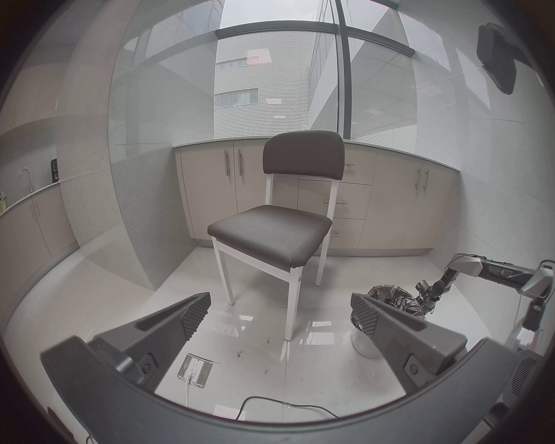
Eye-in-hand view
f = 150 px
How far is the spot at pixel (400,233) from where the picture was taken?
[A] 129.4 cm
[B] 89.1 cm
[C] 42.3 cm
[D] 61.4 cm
[B] 89.1 cm

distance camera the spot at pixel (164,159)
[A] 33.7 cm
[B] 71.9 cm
[B] 71.9 cm

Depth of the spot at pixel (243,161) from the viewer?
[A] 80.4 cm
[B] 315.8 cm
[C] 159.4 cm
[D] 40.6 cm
[A] 80.4 cm

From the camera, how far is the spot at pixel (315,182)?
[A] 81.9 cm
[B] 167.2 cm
[A] 81.9 cm

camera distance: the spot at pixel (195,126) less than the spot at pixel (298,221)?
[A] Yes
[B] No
[B] No

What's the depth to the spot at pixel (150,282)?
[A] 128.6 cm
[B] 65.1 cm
[B] 65.1 cm

